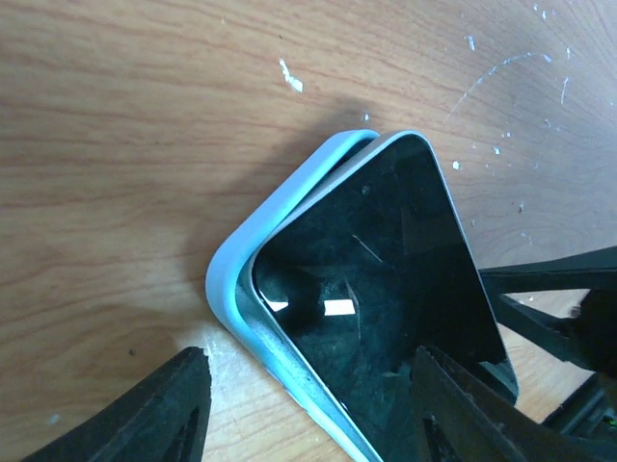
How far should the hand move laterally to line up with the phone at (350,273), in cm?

right 1.1 centimetres

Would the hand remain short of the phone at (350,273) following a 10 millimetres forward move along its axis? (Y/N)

Y

